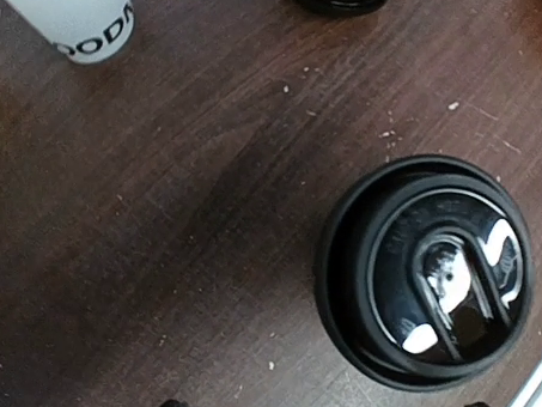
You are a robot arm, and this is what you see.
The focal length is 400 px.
I want to know how far the spot at (400,58) is from the camera. Answer in centimeters. A rough figure will do. Digits only.
=> 28
How far is it from the spot at (381,284) over to the spot at (469,335)? Answer in centimeters. A rough figure will do. Digits only.
=> 4
Is the lid located at (425,273) less than 18 cm away from where the picture was taken? If it isn't there, say "null".
=> Yes
